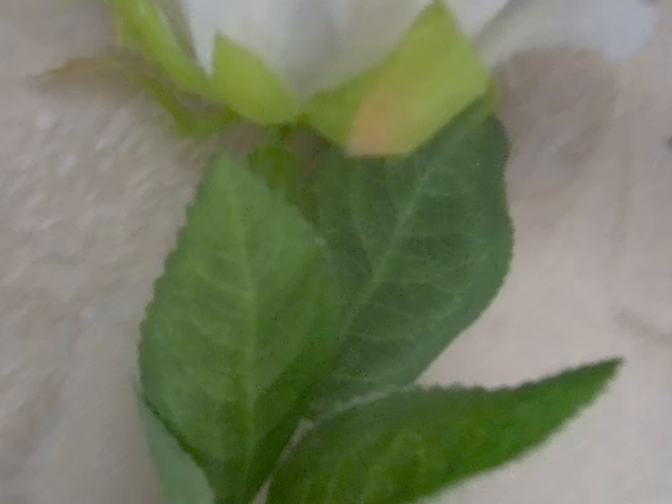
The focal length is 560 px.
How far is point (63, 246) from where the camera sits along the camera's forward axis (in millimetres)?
89

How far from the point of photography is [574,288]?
0.364 ft

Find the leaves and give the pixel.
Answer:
(238, 318)

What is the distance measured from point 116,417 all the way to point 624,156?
100 millimetres

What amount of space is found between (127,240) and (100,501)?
42 mm

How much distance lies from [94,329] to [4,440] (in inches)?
0.91

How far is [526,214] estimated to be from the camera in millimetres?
110

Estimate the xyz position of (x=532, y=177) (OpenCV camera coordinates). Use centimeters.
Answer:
(3.3, -1.2, 11.1)

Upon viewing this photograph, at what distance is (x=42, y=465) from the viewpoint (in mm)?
84

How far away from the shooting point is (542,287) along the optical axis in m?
0.11

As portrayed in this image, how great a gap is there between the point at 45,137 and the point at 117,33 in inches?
0.81

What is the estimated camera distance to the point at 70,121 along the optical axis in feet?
0.30

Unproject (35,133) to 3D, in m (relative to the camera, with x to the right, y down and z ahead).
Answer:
(-0.051, -0.019, 0.089)

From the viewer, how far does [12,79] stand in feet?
0.29

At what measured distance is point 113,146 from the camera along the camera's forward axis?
0.09m
